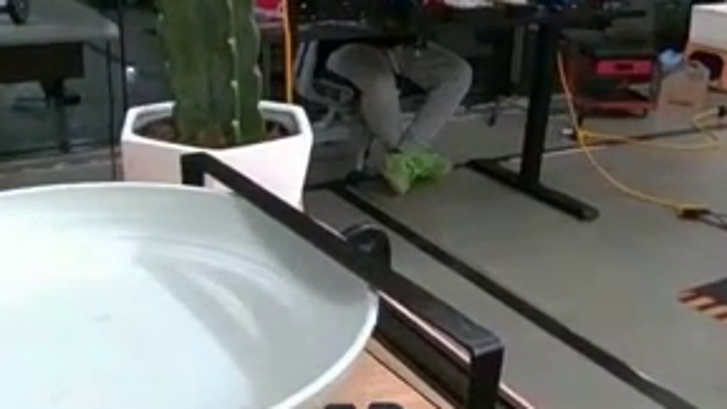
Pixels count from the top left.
what is distance of pixel (708, 276) to the camera
Answer in m. No need to be exact. Format: JSON Answer: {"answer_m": 2.7}
How far is pixel (533, 299) from me, looking through this camera (m)? No need to be exact. Format: JSON Answer: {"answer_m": 2.5}
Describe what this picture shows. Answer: A large pale round dish sits in the foreground beside a black rail, with a potted plant behind it and a person seated at a desk in a workshop-like room.
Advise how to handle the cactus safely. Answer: Hold it by the pot, avoiding spines.
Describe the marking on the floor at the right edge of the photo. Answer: Black and orange diagonal stripes.
Out of pixel (387, 117) and the pale plate at (49, 349), which is closer in? Format: JSON Answer: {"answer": "pale plate at (49, 349)"}
